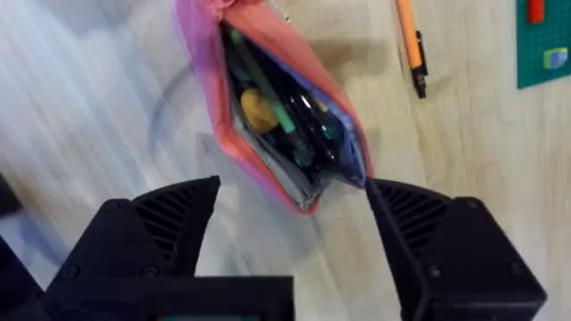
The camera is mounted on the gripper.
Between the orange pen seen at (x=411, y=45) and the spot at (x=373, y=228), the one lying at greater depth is the spot at (x=373, y=228).
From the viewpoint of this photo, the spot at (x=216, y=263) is 15.0 inches away.
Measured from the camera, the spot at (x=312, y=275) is 15.6 inches away.
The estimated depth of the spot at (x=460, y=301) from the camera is 4.0 inches.
